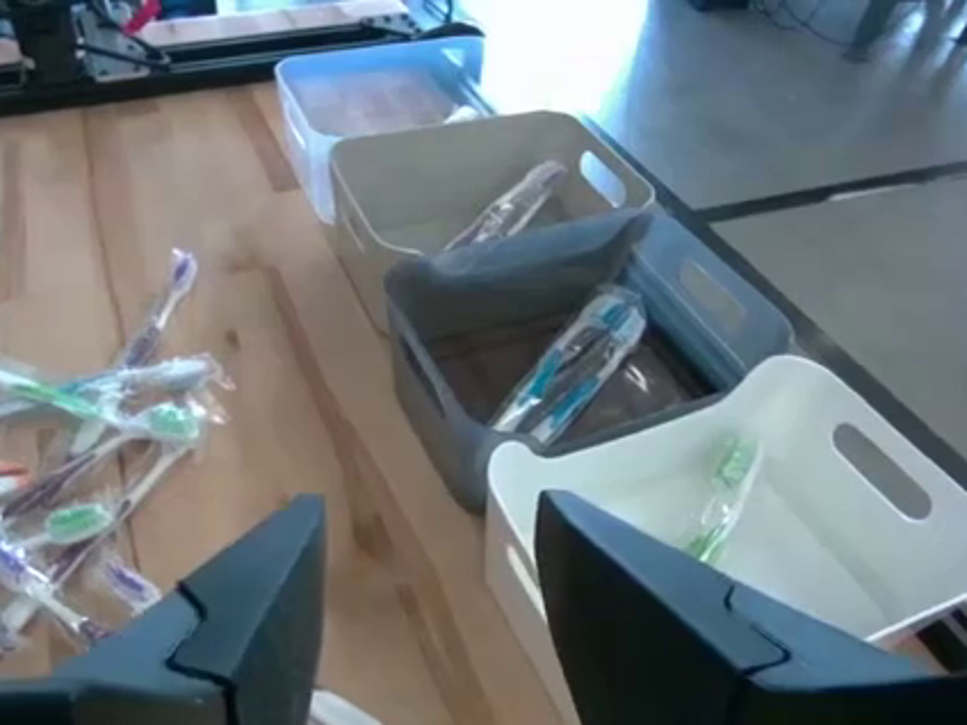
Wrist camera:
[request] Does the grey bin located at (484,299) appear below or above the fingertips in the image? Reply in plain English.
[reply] The grey bin located at (484,299) appears above the fingertips in the image.
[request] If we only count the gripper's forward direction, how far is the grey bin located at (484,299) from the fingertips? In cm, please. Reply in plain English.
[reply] Depth-wise, along the approach, the grey bin located at (484,299) lies in front of the fingers by 36.7 cm.
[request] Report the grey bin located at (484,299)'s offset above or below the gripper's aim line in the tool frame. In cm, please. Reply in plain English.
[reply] In the gripper frame, the vertical correction needed to align with the grey bin located at (484,299) is 4.8 cm down.
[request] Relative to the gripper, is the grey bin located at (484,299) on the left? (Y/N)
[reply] N
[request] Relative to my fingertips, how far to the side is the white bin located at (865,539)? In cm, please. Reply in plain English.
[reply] The lateral move that lines the hand up with the white bin located at (865,539) is 23.6 cm right.
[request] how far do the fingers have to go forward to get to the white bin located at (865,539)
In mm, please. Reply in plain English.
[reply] The forward offset of the white bin located at (865,539) from the gripper's fingertips along the approach axis is 228 mm.
